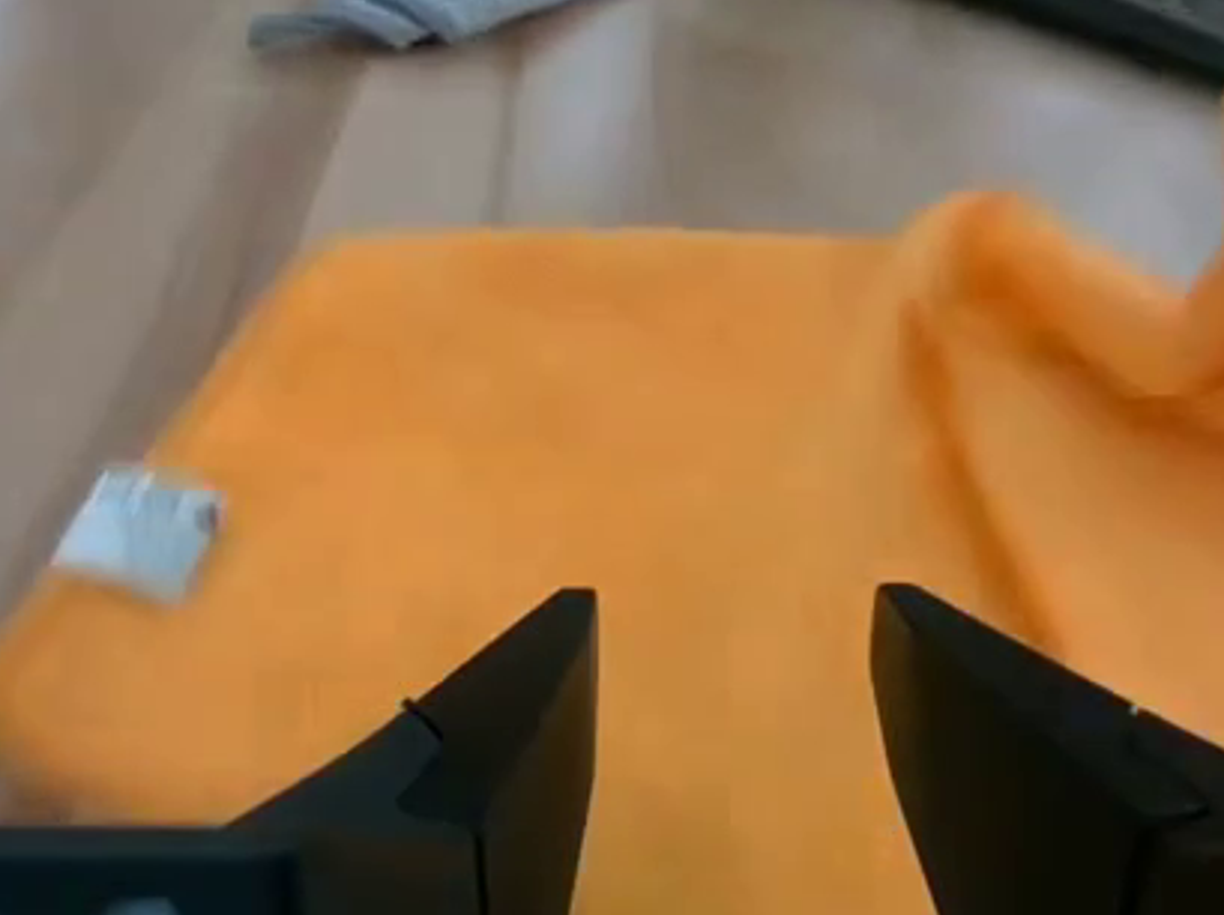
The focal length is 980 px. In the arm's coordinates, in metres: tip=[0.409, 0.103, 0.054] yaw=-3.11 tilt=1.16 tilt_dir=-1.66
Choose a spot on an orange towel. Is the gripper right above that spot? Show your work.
Orange towel: pixel (731, 426)
Spot straight below the gripper: (591, 854)
Error right in the image ≈ 0.027 m
Error up in the image ≈ 0.097 m
Image right, in the arm's axes = (cos(yaw), sin(yaw)) = (cos(-3.11), sin(-3.11)) = (-1.000, -0.032)
Image up, in the arm's axes = (-sin(yaw), cos(yaw)) = (0.032, -1.000)
Move = error right × image right + error up × image up = 0.027 × (-1.000, -0.032) + 0.097 × (0.032, -1.000) = (-0.024, -0.098) m
New position = tip + move = (0.409, 0.103) + (-0.024, -0.098) = (0.385, 0.005) m
Length of the move = √((-0.024)² + (-0.098)²) = 0.101 m
Lined up (within 0.02 m)? 0.101 ≥ 0.02, so no
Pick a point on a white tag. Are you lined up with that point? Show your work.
White tag: pixel (139, 533)
Spot straight below the gripper: (591, 854)
Error right in the image ≈ -0.083 m
Error up in the image ≈ 0.044 m
Image right, in the arm's axes = (cos(yaw), sin(yaw)) = (cos(-3.11), sin(-3.11)) = (-1.000, -0.032)
Image up, in the arm's axes = (-sin(yaw), cos(yaw)) = (0.032, -1.000)
Move = error right × image right + error up × image up = -0.083 × (-1.000, -0.032) + 0.044 × (0.032, -1.000) = (0.084, -0.041) m
New position = tip + move = (0.409, 0.103) + (0.084, -0.041) = (0.493, 0.062) m
Length of the move = √(0.084² + (-0.041)²) = 0.093 m
Lined up (within 0.02 m)? 0.093 ≥ 0.02, so no
